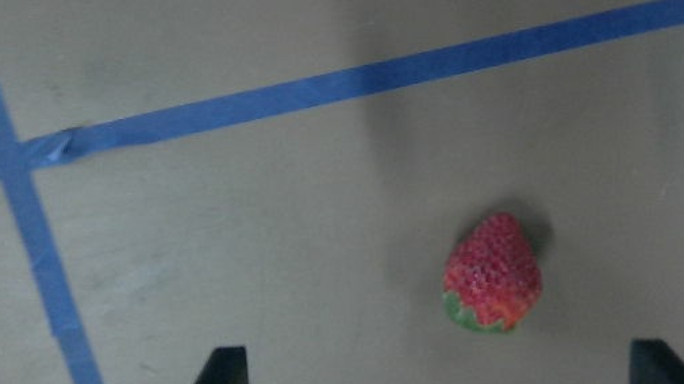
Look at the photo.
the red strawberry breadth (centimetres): 3.0
